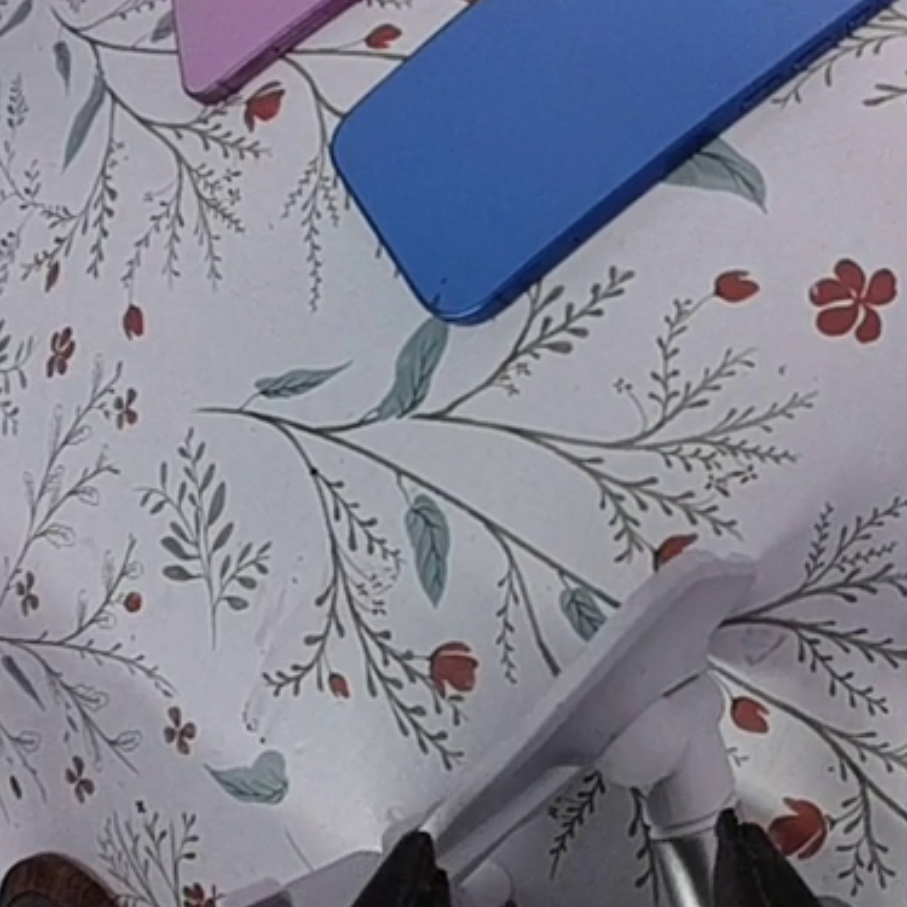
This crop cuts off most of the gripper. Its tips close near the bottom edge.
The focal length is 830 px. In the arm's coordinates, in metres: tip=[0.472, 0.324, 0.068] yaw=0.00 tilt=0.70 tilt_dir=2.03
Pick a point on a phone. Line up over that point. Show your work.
Phone: at (654, 22)
Spot straight below the gripper: (687, 766)
Error right in the picture ≈ 0.004 m
Error up in the picture ≈ 0.154 m
Picture right, in the arm's axes = (cos(yaw), sin(yaw)) = (cos(0.00), sin(0.00)) = (1.000, 0.000)
Picture up, in the arm's axes = (-sin(yaw), cos(yaw)) = (0.000, 1.000)
Move = error right × picture right + error up × picture up = 0.004 × (1.000, 0.000) + 0.154 × (0.000, 1.000) = (0.004, 0.154) m
Target = tip + move = (0.472, 0.324) + (0.004, 0.154) = (0.476, 0.478) m
Length of the move = √(0.004² + 0.154²) = 0.154 m
Lined up to begin with (within 0.02 m)? 0.154 ≥ 0.02, so no
